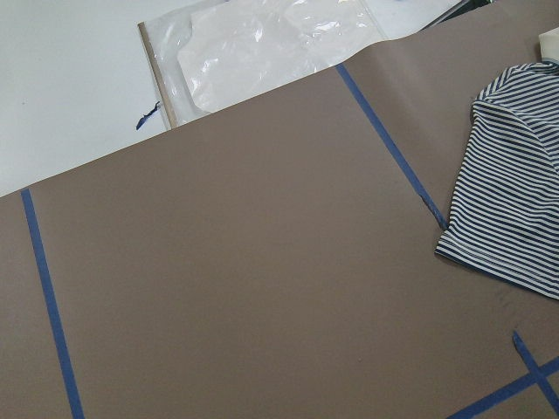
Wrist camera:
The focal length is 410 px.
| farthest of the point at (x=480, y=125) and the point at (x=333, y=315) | The point at (x=480, y=125). |
